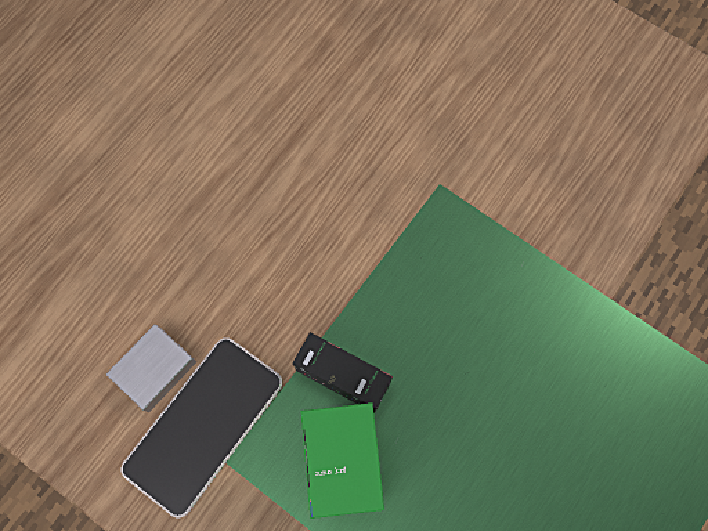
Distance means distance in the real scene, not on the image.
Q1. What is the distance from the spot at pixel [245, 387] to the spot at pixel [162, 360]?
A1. About 78 millimetres

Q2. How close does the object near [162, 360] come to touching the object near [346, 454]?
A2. About 124 millimetres

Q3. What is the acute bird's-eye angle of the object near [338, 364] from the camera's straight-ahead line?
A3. About 60°

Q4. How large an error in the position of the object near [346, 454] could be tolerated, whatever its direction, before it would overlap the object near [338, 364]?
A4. About 8 millimetres

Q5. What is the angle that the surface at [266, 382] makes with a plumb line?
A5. About 90°

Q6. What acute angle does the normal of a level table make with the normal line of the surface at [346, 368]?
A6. About 0°

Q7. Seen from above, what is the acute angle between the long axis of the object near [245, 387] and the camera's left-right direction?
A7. About 54°

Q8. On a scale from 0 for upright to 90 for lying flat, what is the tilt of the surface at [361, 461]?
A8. About 90°

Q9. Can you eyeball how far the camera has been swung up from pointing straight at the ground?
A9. About 16°

